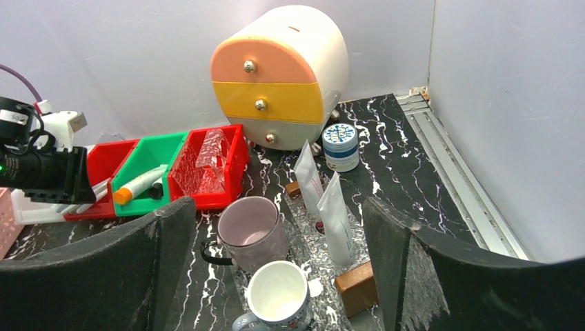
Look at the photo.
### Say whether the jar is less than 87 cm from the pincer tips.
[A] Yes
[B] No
[A]

